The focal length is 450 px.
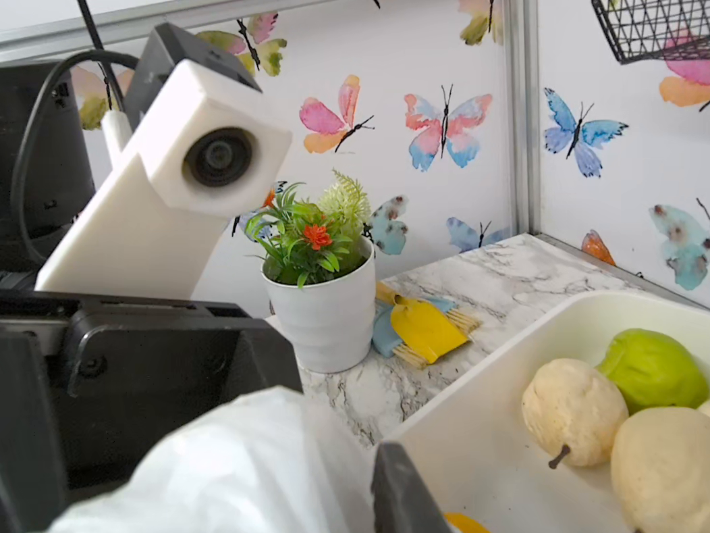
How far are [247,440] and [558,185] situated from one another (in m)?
0.736

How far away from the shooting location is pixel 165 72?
101mm

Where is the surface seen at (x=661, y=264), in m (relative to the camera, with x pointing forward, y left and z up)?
(0.609, -0.370, 0.007)

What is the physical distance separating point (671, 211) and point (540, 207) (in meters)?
0.207

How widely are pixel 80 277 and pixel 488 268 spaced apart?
2.001 ft

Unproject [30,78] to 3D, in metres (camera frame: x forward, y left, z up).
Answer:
(0.130, 0.106, 0.057)

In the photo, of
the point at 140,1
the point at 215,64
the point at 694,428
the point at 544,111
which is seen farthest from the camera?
the point at 544,111

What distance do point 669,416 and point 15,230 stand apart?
0.385m

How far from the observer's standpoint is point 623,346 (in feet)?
1.376

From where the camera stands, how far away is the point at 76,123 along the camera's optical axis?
149mm

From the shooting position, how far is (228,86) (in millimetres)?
96

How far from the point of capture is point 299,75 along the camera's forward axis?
604 millimetres

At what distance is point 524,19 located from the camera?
64.9 cm

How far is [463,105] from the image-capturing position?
700 mm

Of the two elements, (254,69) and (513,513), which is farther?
(254,69)

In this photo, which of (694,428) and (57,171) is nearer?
(57,171)

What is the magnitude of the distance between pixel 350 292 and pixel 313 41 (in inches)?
13.39

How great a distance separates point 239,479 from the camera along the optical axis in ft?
0.232

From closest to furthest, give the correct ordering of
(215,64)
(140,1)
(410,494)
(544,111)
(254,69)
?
(410,494)
(215,64)
(140,1)
(254,69)
(544,111)

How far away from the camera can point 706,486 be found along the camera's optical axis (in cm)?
29.9

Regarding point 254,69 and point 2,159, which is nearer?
point 2,159

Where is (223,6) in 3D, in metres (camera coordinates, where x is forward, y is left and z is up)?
(0.503, 0.158, 0.293)

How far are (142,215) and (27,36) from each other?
1.591ft
